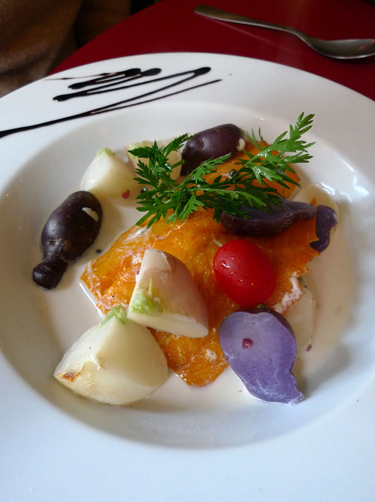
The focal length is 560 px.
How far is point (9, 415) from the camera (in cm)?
20.4
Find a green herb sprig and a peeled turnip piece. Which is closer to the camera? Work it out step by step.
Green herb sprig: at (221, 185), depth ≈ 24.2 cm
Peeled turnip piece: at (114, 362), depth ≈ 20.8 cm
Depths: 20.8 < 24.2
Answer: peeled turnip piece
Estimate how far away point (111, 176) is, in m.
0.278
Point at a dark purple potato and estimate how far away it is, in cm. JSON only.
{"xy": [261, 353], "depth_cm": 21.6}
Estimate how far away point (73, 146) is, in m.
0.297
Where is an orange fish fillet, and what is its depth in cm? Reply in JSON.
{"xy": [199, 264], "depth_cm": 24.0}
